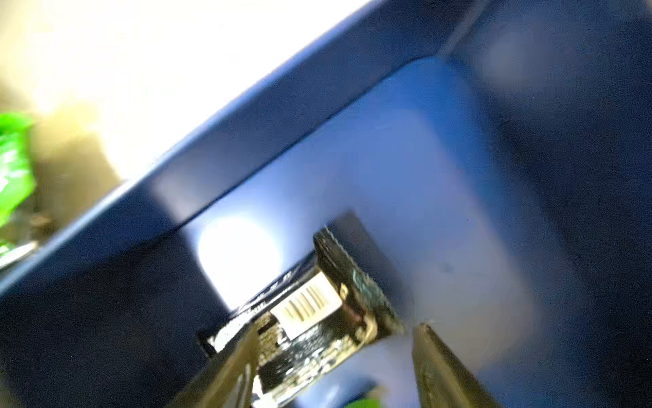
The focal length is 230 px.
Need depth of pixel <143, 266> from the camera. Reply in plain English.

It's about 4.3 in away.

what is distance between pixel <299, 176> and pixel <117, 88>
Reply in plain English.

roughly 3.7 in

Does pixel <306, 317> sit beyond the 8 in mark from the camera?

No

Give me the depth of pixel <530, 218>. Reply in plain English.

It's about 4.0 in away.

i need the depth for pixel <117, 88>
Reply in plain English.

About 4.2 in.

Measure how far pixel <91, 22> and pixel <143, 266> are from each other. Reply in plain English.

roughly 4.2 in

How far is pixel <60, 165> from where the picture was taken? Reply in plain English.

That's 4.3 in.

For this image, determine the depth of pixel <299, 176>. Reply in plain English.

That's 4.1 in.

